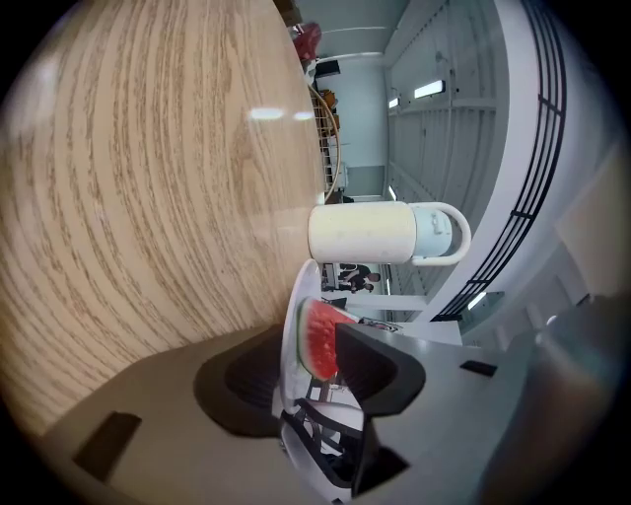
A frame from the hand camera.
Does point x=433, y=270 appear deeper in the image than the slice seen at x=317, y=339? Yes or no?
yes

Estimate the real-world distance between point x=429, y=162 and the slice seen at x=317, y=339. A rough figure will do. Answer in a sentence.
My estimate is 13 feet.

What's the 3D distance point x=396, y=281 to point x=265, y=270? A rough figure will do. Tell me briefly.
Straight line: 17 feet.

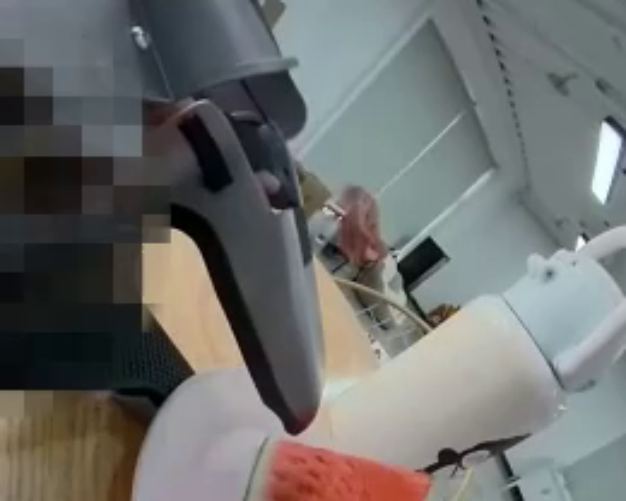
Does point x=83, y=410 appear deeper in the image than point x=427, y=97? Yes or no?
no

Estimate the real-world distance between point x=83, y=410 and point x=456, y=292. A rough figure will do. Answer in a sentence.
My estimate is 22 feet.

What's the 3D distance point x=449, y=343 to point x=362, y=59? A rough figure will do. Tell me briefly.
Straight line: 11 feet.

